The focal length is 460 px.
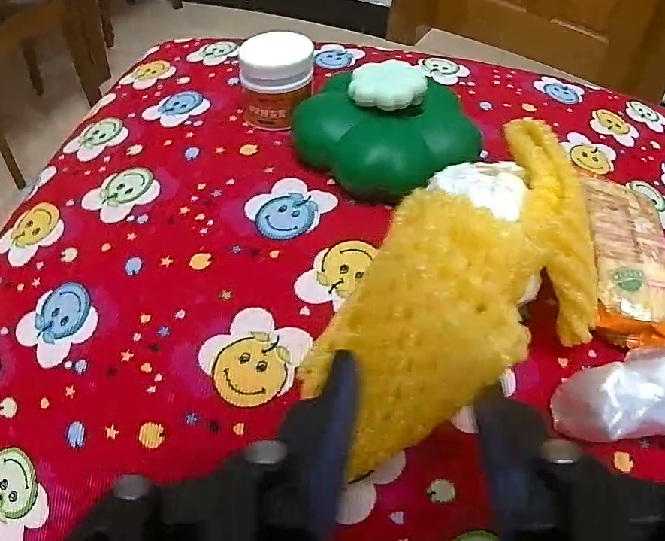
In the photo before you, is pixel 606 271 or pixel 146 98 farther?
pixel 146 98

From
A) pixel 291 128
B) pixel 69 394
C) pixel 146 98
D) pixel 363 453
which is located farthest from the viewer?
pixel 146 98

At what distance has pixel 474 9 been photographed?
145.6 cm

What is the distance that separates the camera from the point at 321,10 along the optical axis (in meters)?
1.541

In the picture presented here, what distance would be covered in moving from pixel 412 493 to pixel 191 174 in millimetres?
173

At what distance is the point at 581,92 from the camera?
0.915 ft

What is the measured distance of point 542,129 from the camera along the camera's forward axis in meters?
0.138

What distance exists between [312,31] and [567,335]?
1.667m

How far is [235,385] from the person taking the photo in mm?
153

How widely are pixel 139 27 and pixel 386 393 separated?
199.8 cm

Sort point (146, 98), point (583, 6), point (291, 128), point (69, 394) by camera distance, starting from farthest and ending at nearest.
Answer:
point (583, 6) > point (146, 98) > point (291, 128) > point (69, 394)

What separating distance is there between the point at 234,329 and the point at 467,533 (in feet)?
0.346

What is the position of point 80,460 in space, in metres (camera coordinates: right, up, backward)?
(-0.090, -0.065, -0.134)

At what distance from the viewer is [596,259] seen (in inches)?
6.48

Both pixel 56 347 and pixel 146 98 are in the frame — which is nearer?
pixel 56 347

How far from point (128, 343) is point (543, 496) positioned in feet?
0.485

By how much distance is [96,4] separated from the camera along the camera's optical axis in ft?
3.612

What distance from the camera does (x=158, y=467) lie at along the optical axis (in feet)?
0.443

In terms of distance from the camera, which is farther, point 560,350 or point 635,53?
point 635,53

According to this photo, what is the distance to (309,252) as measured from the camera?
191 mm

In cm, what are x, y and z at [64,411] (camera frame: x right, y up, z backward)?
(-10.0, -5.1, -14.4)

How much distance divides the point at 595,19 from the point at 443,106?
60.85 inches

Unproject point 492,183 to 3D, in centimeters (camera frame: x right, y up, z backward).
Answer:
(4.6, 2.5, -12.7)
